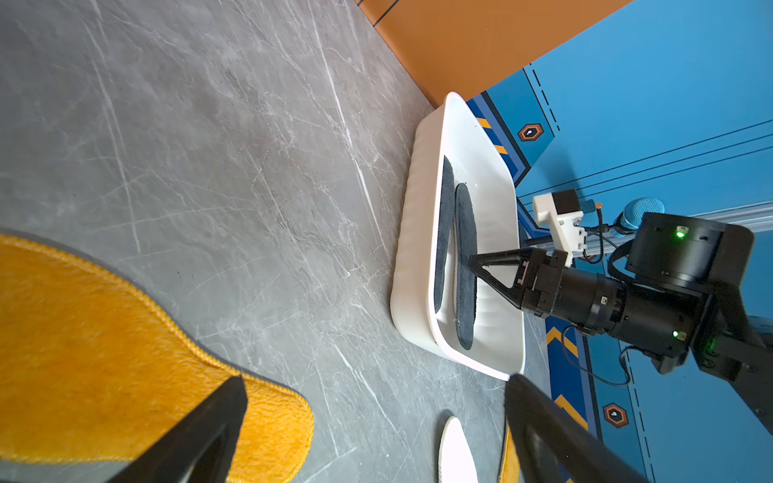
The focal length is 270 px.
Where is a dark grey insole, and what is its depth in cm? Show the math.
Position in the image: (465, 220)
Endpoints: (466, 185), (466, 349)
Size in pixels = 349 - 185 = 164 px
True size ≈ 25.8 cm
Distance from the camera = focal length × true size / size in pixels = 270 × 25.8 / 164 = 42.5 cm
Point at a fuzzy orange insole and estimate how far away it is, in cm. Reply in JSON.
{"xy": [106, 374], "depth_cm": 14.9}
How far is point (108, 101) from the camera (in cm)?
17.3
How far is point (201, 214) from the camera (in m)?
0.198
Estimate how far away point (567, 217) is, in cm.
32.0
